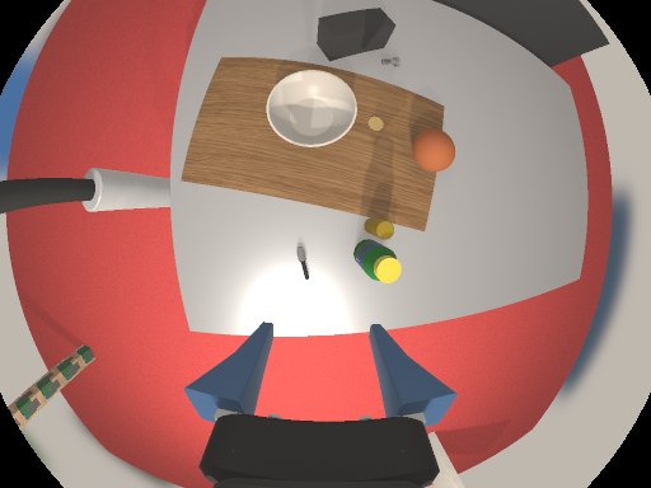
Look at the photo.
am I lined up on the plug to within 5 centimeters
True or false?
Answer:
True
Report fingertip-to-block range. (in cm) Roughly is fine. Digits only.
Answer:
37
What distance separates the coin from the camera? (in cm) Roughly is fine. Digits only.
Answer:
30
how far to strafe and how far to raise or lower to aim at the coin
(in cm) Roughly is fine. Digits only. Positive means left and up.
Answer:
-8, 19
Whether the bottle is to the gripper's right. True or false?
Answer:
True
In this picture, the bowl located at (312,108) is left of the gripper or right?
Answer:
left
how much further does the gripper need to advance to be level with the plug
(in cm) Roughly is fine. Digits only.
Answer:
18
